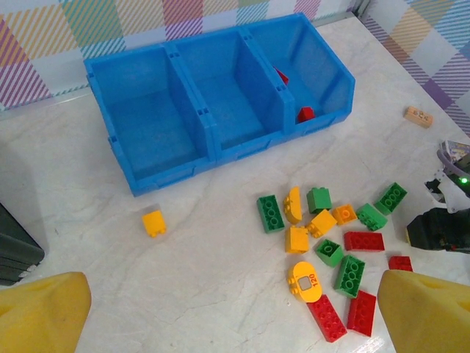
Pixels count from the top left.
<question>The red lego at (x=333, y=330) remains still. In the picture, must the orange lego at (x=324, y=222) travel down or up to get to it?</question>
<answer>down</answer>
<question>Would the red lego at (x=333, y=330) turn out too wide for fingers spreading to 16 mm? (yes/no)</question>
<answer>yes</answer>
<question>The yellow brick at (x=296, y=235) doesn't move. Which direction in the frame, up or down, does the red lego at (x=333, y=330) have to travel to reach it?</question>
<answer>up</answer>
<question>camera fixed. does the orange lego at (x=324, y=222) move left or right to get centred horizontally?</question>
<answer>left</answer>
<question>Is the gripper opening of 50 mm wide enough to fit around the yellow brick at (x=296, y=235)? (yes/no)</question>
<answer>yes</answer>
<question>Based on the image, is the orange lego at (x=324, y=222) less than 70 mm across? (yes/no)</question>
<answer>yes</answer>
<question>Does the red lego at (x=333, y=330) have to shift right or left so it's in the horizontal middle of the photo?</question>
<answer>left</answer>
